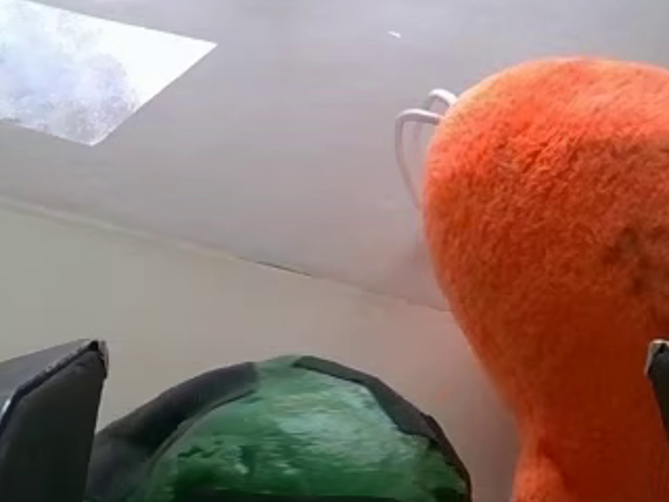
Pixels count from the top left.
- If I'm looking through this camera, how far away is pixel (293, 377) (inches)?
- around 4.3 inches
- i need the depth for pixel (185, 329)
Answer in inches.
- around 7.1 inches
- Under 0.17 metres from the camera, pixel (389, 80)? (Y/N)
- N
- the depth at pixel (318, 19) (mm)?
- around 276 millimetres
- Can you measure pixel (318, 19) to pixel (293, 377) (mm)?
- around 189 millimetres
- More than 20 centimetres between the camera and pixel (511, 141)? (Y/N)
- N
